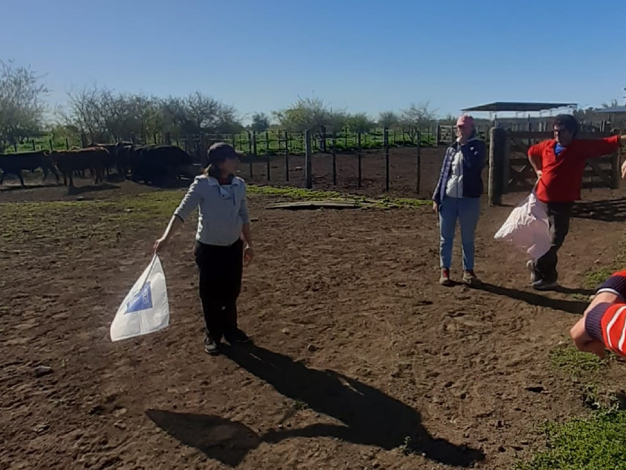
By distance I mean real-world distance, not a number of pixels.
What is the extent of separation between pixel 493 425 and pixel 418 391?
0.55m

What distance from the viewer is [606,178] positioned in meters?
11.2

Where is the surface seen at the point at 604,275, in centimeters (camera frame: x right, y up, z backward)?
(281, -39, -567)

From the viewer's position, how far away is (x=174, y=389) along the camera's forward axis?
379cm

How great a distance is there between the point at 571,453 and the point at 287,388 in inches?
66.2

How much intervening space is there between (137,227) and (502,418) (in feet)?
26.0

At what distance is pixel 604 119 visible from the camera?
3866 cm

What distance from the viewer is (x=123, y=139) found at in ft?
107

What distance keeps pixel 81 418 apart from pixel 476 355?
2.50 meters

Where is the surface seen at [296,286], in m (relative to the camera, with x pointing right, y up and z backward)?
(-0.16, -0.51, -5.96)

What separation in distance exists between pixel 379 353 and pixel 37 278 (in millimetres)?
4385

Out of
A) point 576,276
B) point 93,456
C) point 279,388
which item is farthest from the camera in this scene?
point 576,276

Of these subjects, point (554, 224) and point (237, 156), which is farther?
point (554, 224)

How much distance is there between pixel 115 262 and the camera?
7.47 metres

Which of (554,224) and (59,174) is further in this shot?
(59,174)

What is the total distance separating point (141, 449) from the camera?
10.3 feet

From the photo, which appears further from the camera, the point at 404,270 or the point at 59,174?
the point at 59,174

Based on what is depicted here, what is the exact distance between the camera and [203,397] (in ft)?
12.1

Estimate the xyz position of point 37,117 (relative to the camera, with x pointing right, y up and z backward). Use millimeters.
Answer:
(-14667, 6270, -32623)

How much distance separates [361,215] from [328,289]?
4485 mm

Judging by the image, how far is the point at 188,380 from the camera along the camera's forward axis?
3.91m

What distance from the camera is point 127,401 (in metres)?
3.67

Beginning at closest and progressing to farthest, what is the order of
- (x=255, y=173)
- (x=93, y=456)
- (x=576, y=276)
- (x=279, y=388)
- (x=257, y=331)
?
(x=93, y=456), (x=279, y=388), (x=257, y=331), (x=576, y=276), (x=255, y=173)
